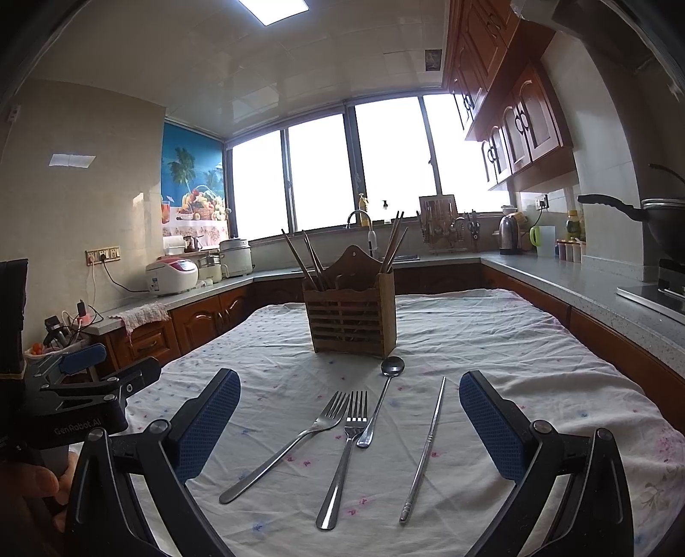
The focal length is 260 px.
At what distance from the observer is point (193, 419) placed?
0.225ft

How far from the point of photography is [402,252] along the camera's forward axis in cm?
198.4

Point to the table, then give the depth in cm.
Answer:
(534,342), 35.6 cm

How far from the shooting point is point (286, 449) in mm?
225

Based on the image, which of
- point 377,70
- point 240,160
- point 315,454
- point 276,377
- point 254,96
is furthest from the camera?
point 240,160

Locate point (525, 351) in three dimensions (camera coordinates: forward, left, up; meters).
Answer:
(0.342, -0.280, -0.091)

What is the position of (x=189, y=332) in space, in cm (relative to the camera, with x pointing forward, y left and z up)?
(113.3, 79.0, -19.5)

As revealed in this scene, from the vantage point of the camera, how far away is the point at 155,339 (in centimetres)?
92.4

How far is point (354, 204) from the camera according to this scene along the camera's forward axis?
2.151 m

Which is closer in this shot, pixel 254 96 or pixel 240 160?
pixel 254 96

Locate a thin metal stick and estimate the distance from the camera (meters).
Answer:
(426, 450), 0.204 meters

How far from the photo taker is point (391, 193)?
2.070 meters

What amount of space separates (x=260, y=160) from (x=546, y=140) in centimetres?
241.1

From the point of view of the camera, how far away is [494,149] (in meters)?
1.373

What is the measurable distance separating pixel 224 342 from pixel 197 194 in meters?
2.012

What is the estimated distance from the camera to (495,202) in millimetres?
1844

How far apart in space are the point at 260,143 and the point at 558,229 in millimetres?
2642

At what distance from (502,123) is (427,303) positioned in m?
1.287

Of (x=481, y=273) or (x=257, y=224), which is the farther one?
(x=257, y=224)
